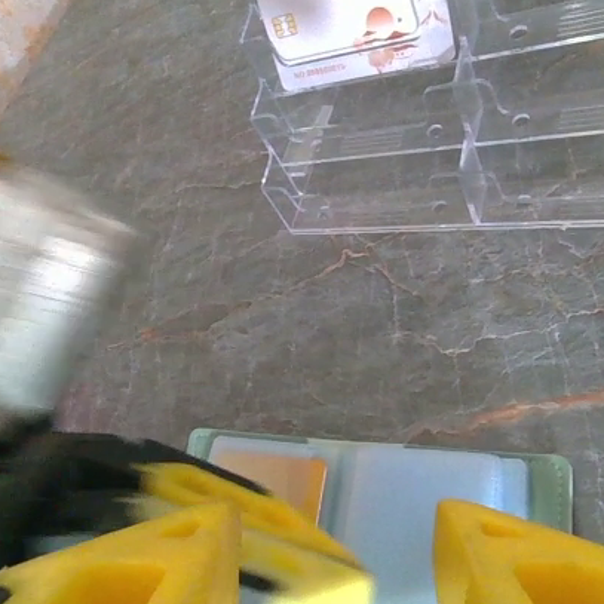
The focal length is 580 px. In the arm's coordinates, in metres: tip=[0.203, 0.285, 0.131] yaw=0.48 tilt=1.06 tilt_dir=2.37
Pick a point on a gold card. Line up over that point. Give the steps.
Gold card: at (284, 481)
Going straight down, the gripper lands at: (518, 583)
Offset right in the image: about -0.083 m
Offset up in the image: about 0.039 m
Image right, in the arm's axes = (cos(yaw), sin(yaw)) = (cos(0.48), sin(0.48)) = (0.887, 0.462)
Image up, in the arm's axes = (-sin(yaw), cos(yaw)) = (-0.462, 0.887)
Move = offset right * image right + offset up * image up = -0.083 * (0.887, 0.462) + 0.039 * (-0.462, 0.887) = (-0.092, -0.004) m
Target = tip + move = (0.203, 0.285) + (-0.092, -0.004) = (0.111, 0.281) m
Length of the move = sqrt((-0.092)^2 + (-0.004)^2) = 0.092 m
Lined up already (within 0.02 m)? 0.092 >= 0.02, so no
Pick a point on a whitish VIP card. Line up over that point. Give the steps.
Whitish VIP card: at (353, 12)
Going straight down, the gripper lands at: (518, 583)
Offset right in the image: about -0.017 m
Offset up in the image: about 0.210 m
Image right, in the arm's axes = (cos(yaw), sin(yaw)) = (cos(0.48), sin(0.48)) = (0.887, 0.462)
Image up, in the arm's axes = (-sin(yaw), cos(yaw)) = (-0.462, 0.887)
Move = offset right * image right + offset up * image up = -0.017 * (0.887, 0.462) + 0.210 * (-0.462, 0.887) = (-0.112, 0.178) m
Target = tip + move = (0.203, 0.285) + (-0.112, 0.178) = (0.091, 0.463) m
Length of the move = sqrt((-0.112)^2 + 0.178^2) = 0.210 m
Lined up already (within 0.02 m)? 0.210 >= 0.02, so no
